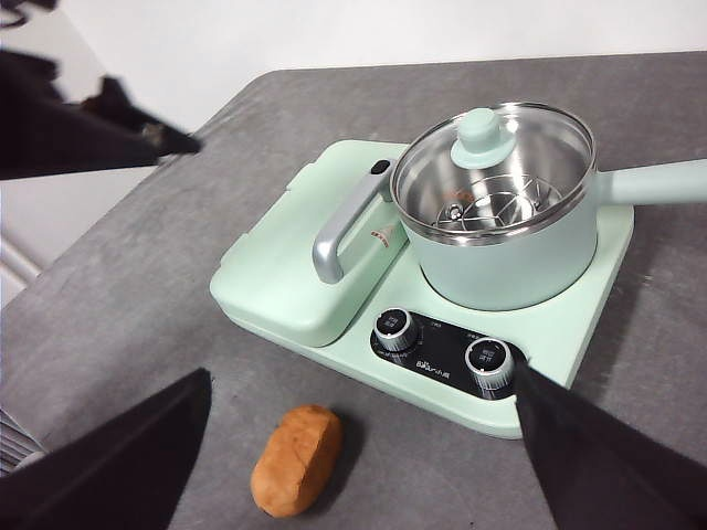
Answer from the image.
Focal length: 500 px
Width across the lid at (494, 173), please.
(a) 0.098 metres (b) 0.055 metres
a
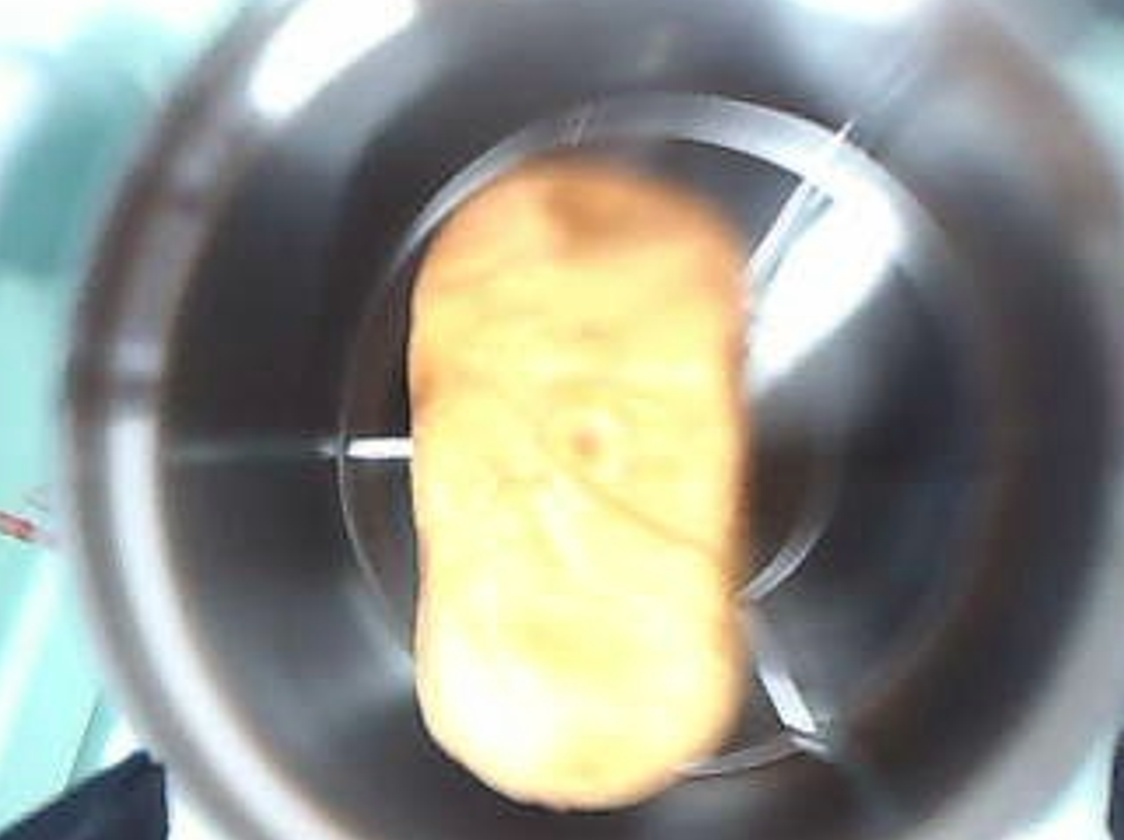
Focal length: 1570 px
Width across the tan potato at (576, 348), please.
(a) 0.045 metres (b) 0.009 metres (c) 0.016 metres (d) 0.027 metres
a
